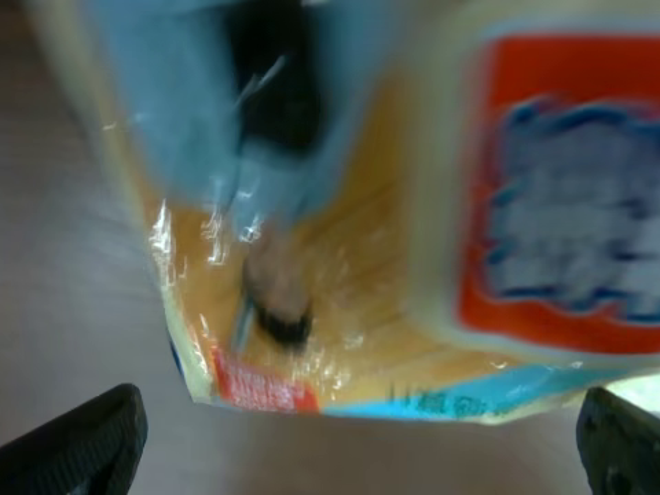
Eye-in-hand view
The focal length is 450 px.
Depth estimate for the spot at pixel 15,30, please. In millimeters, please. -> approx. 93 mm
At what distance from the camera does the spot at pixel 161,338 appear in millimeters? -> approx. 146 mm
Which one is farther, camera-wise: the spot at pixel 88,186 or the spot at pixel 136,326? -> the spot at pixel 136,326
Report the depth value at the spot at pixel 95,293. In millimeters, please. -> approx. 139 mm
